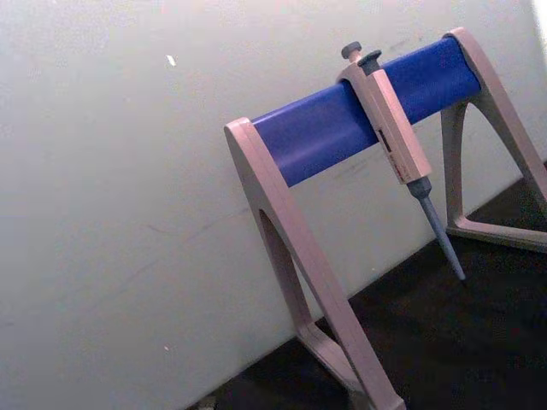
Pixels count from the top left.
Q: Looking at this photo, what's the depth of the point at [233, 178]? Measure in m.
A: 0.371 meters
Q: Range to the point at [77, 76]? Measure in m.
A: 0.305 meters
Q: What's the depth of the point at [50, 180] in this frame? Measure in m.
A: 0.313 meters
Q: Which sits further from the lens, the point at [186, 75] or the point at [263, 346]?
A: the point at [263, 346]
